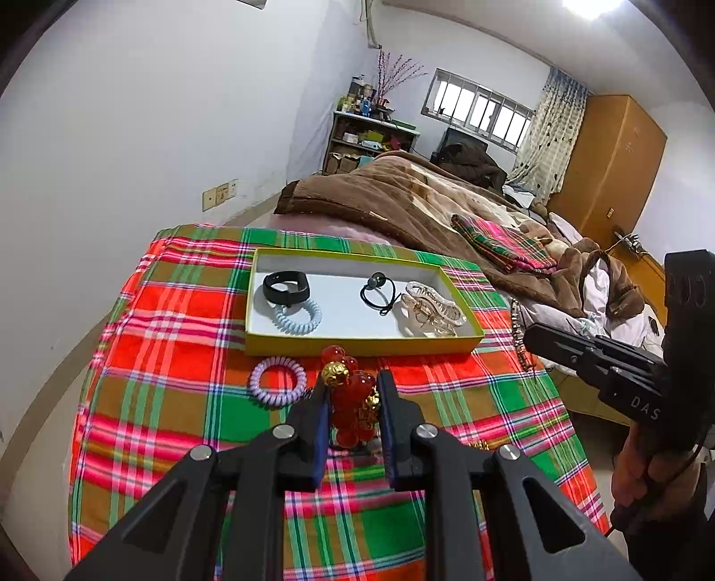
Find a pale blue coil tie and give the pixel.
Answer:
[297, 317]

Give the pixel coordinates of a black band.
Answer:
(286,286)

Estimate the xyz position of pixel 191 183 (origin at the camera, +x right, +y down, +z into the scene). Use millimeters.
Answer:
(-640, -492, 869)

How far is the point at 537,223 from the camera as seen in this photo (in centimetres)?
111.8

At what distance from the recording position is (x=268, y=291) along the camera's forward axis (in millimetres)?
296

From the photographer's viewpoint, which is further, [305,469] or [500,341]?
[500,341]

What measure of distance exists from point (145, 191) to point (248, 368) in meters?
0.851

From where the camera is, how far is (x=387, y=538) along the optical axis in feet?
0.503

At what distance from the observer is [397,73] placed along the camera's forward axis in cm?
184.4

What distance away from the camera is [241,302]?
30.2 centimetres

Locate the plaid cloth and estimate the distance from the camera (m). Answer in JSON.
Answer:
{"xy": [179, 339], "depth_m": 0.237}

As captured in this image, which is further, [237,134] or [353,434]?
[237,134]

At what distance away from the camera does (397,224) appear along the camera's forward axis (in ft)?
1.912

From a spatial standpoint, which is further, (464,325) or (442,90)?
(442,90)

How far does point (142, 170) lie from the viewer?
60.5cm

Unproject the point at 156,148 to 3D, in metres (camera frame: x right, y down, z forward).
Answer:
(-0.642, -0.520, 0.613)

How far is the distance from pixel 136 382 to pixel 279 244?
0.959ft

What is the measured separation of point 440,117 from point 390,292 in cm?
258.8

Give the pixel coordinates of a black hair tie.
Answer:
(380, 292)

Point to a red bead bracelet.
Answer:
(353, 402)

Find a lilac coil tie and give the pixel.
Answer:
[277, 382]

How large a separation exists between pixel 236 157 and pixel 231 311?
1.139 m

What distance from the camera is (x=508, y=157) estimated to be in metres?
2.061
